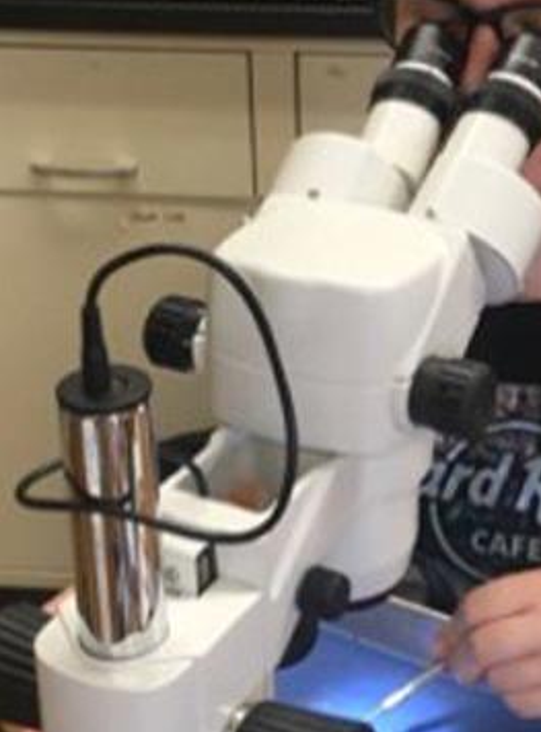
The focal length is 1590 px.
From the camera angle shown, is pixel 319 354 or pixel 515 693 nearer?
pixel 319 354

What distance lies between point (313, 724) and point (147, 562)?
0.09m

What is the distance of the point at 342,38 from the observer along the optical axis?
1947 millimetres

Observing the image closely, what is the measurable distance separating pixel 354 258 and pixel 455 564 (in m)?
0.53

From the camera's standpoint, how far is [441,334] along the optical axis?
25.5 inches

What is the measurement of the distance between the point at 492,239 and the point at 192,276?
138 centimetres

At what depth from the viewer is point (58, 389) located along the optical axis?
56 cm

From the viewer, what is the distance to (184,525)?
0.59 meters

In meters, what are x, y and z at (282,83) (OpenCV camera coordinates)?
(0.02, -0.36, 1.99)

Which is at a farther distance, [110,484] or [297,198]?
[297,198]

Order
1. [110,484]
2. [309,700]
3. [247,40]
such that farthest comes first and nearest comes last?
1. [247,40]
2. [309,700]
3. [110,484]

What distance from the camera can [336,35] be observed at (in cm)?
194

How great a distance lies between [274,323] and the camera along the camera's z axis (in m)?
0.62

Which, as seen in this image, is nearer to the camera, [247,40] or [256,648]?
[256,648]

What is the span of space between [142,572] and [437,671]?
1.11 feet

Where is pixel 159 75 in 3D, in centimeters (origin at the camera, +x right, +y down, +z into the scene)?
(-14, -37, 201)

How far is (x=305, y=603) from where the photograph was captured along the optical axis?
635 mm

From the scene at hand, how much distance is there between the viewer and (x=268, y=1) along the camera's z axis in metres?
1.94

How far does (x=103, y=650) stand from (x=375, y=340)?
0.15 metres

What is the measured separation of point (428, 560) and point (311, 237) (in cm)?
53

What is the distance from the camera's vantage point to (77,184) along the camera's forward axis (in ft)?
6.85

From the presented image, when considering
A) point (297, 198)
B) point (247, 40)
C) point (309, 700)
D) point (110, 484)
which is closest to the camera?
point (110, 484)

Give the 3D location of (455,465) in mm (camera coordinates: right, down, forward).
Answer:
(128, 69, 1102)
